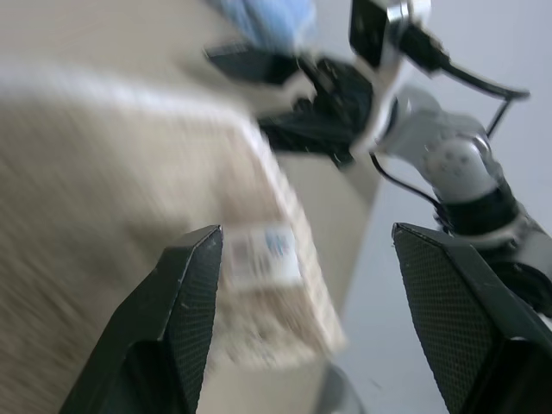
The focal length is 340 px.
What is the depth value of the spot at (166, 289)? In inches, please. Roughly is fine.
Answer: 3
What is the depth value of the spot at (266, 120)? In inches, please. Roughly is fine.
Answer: 8
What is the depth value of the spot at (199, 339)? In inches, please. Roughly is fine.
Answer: 3
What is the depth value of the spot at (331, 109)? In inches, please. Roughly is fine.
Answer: 9
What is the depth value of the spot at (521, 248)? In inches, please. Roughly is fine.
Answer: 11
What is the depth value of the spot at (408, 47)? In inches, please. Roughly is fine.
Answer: 8
